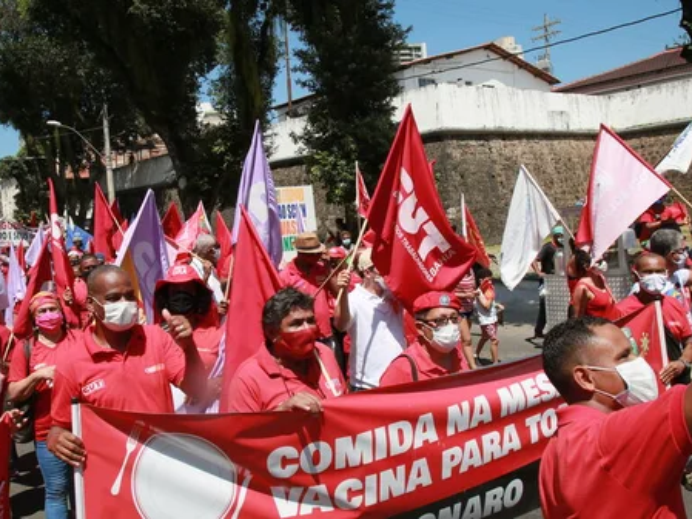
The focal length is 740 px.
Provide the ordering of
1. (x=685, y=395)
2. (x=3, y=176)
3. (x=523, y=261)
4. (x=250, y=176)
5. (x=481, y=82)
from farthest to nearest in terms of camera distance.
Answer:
(x=3, y=176) → (x=481, y=82) → (x=523, y=261) → (x=250, y=176) → (x=685, y=395)

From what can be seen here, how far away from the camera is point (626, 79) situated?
3954 cm

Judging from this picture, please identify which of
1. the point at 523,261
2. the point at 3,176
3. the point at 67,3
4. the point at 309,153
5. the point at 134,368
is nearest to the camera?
the point at 134,368

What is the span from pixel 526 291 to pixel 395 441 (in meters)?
12.4

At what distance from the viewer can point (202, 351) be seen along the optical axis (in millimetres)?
4293

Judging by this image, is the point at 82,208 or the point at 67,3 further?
the point at 82,208

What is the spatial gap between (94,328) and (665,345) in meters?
3.15

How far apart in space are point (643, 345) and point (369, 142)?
17764 mm

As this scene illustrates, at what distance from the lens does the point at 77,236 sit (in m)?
15.5

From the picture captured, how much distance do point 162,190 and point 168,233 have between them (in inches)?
1156

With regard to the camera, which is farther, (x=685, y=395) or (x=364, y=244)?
(x=364, y=244)

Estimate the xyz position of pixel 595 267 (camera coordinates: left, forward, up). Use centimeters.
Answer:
(-197, 598, -6)

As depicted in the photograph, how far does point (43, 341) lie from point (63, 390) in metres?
1.64

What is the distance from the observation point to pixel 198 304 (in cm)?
424

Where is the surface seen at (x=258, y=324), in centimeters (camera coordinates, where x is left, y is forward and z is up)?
(49, 415, -36)

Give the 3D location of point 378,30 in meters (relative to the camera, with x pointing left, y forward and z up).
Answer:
(-0.93, 21.63, 6.65)

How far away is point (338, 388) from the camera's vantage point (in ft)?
11.1

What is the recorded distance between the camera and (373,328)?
16.1 ft

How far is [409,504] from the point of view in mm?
3360

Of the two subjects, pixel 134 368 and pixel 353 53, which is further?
pixel 353 53

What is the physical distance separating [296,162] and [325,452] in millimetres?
27482

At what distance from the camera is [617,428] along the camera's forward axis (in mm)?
1831

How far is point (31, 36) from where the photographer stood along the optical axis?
100ft
